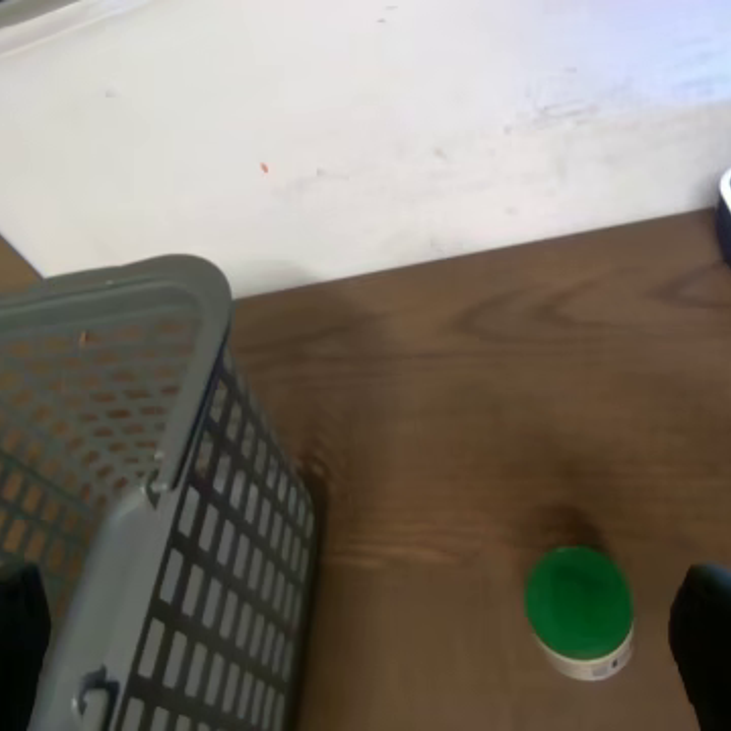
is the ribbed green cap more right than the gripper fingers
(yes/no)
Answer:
Yes
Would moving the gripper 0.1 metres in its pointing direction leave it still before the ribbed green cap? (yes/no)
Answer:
Yes
